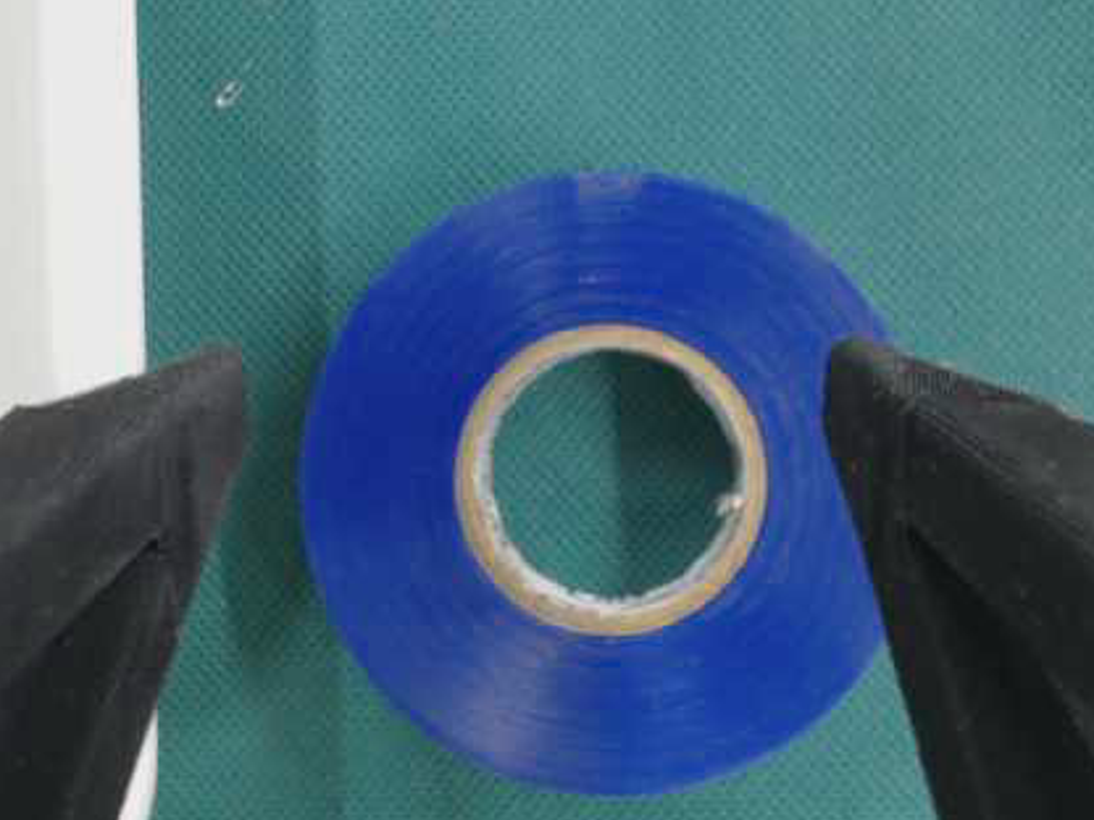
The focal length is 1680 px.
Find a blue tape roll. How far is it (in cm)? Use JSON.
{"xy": [608, 713], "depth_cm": 19.7}
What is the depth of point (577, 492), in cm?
21.6
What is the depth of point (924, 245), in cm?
21.5
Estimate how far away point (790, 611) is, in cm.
19.6
